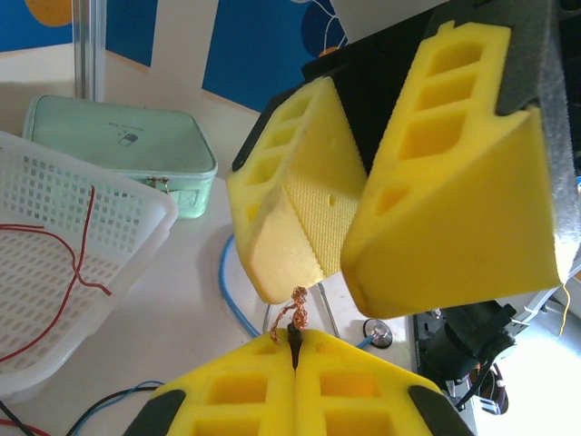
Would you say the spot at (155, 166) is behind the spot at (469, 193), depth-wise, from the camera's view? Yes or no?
yes
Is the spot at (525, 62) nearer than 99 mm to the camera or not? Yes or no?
yes
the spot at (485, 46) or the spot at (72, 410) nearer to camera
spot at (485, 46)
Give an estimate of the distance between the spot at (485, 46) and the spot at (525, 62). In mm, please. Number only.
13
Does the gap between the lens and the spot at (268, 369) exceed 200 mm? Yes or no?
no
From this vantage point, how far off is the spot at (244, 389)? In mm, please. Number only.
74
